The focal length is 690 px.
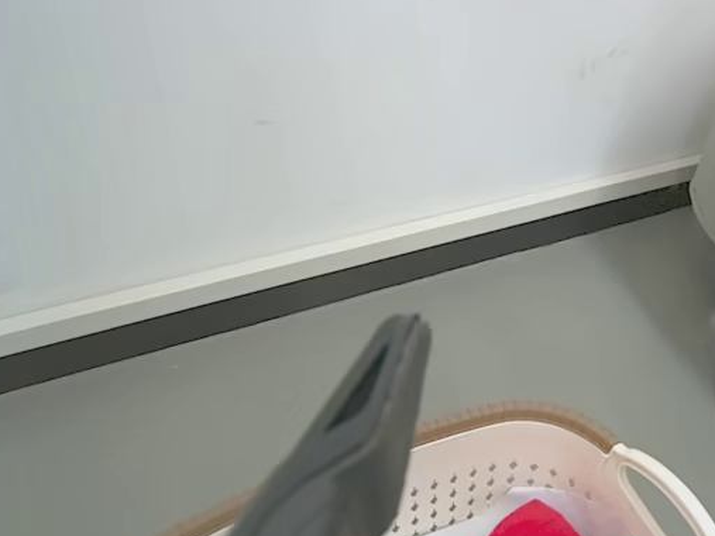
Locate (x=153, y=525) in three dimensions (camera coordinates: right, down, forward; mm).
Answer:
(-138, 180, 530)

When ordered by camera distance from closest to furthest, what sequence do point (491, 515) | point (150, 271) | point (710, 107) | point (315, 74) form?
point (491, 515)
point (315, 74)
point (150, 271)
point (710, 107)

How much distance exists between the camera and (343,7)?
49.6 centimetres

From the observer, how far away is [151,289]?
1.970ft

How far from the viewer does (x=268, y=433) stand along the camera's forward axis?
57.7 cm

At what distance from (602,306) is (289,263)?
0.300 meters

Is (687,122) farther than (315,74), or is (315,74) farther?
(687,122)

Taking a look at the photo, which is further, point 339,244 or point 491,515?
point 339,244

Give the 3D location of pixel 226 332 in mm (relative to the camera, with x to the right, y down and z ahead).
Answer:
(-109, 56, 655)

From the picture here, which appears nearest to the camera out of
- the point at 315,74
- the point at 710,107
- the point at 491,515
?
the point at 491,515

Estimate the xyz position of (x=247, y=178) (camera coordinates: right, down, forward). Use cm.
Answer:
(-7.8, -6.8, 56.4)

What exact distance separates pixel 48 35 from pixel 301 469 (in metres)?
0.445

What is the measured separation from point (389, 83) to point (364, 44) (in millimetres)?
39

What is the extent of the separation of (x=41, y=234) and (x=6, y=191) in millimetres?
40

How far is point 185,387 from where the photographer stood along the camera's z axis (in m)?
0.616

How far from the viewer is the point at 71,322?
1.931 ft

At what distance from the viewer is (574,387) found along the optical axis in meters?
0.587

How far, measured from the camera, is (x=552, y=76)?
0.586 m

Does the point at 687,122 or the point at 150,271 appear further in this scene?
the point at 687,122

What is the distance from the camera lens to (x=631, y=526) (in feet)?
1.217

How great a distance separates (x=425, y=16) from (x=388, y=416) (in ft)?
1.569

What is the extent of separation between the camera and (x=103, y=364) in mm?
635

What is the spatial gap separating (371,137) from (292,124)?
6.4 cm
